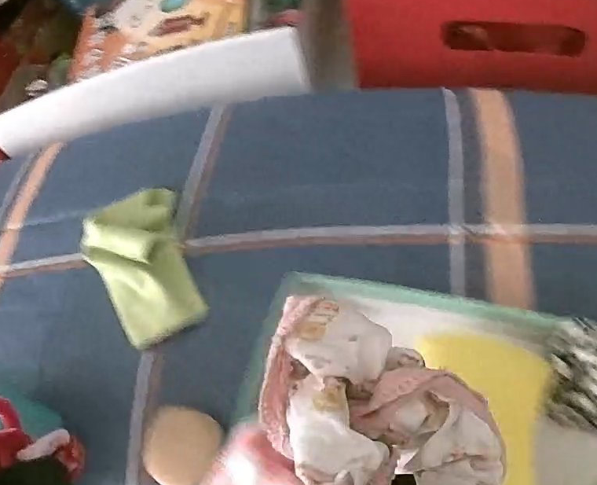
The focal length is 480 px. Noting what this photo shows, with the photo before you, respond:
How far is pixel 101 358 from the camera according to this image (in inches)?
12.54

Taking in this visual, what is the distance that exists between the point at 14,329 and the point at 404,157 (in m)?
0.34

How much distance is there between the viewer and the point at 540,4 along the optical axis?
395mm

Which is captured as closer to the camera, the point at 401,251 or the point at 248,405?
the point at 248,405

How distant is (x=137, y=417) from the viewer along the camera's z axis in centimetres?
28.8

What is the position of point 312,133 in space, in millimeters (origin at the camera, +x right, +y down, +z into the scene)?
(9, -88, 383)

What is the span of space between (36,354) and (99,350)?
0.07 meters

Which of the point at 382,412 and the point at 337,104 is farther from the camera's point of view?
the point at 337,104

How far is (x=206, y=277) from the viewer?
0.33m

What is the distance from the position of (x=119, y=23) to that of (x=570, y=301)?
567 millimetres

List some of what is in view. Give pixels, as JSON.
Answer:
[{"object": "yellow sponge", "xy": [499, 404]}]

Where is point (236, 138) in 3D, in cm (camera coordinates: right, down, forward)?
(-5.2, -8.9, 40.0)

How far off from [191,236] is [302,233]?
0.277ft

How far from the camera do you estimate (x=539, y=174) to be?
314 millimetres

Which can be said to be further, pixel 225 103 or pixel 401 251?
pixel 225 103

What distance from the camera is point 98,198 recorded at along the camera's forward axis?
0.41 meters

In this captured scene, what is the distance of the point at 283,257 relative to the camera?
32.3 cm

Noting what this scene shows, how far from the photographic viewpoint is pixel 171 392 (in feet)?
0.95
